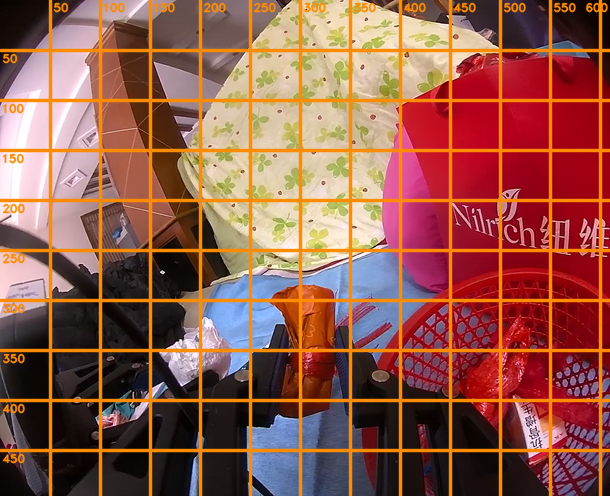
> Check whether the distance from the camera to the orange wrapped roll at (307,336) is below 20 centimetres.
yes
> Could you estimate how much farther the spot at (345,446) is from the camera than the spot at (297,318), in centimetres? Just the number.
9.4
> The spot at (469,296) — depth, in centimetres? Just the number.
18.5
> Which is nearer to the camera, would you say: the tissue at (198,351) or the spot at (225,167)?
tissue at (198,351)
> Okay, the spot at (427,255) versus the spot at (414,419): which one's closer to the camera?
spot at (414,419)
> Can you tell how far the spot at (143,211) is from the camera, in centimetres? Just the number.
99.9
